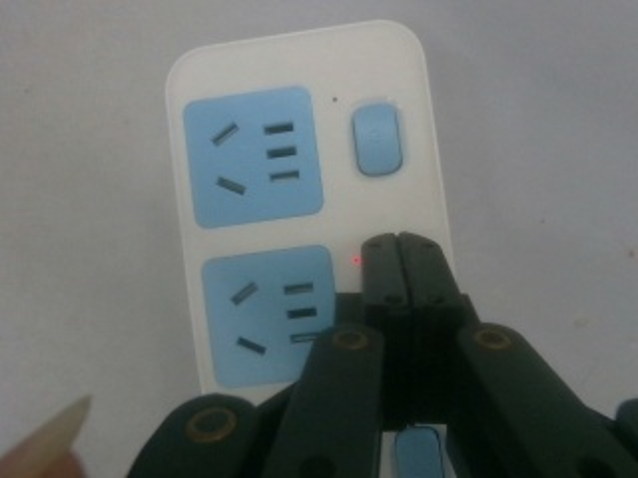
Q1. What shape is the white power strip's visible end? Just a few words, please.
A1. Rectangular with rounded corners

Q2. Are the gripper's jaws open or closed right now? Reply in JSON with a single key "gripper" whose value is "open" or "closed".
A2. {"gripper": "closed"}

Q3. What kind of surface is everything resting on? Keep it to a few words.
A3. A plain, light grey surface

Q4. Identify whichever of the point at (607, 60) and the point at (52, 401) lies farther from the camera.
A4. point at (52, 401)

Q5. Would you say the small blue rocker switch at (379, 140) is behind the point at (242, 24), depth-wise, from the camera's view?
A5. no

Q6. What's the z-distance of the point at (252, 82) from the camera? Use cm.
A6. 11.5

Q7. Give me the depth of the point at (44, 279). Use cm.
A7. 15.3

